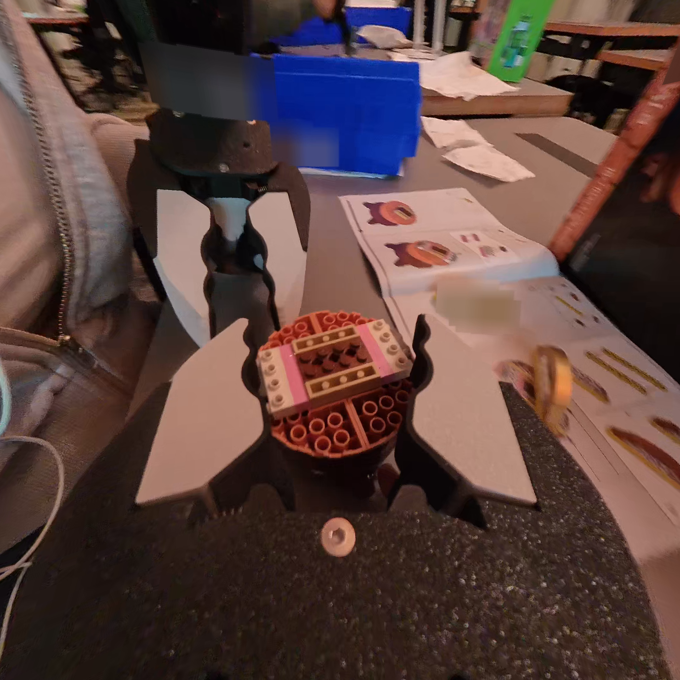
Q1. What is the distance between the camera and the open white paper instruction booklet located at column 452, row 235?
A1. ~317 millimetres

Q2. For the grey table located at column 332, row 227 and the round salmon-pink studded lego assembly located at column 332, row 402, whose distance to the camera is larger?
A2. The grey table

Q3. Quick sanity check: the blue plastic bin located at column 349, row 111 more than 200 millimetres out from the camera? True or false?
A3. True

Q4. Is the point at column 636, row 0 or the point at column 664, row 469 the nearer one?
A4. The point at column 664, row 469

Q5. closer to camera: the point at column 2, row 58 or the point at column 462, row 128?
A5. The point at column 2, row 58

